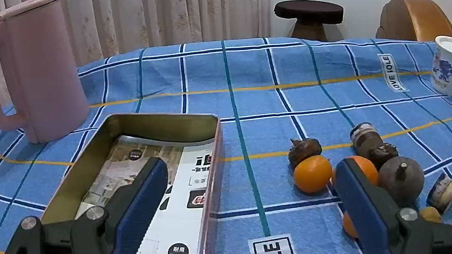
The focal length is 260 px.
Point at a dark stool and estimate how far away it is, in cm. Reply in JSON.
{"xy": [308, 14], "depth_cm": 204.5}
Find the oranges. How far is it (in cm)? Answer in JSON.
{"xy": [312, 174], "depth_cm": 23.4}
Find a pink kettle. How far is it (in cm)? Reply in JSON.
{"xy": [31, 68], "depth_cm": 26.8}
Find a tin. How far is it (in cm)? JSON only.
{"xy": [164, 118], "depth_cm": 29.6}
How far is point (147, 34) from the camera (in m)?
1.27
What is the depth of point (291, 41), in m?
0.48
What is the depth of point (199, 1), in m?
1.60
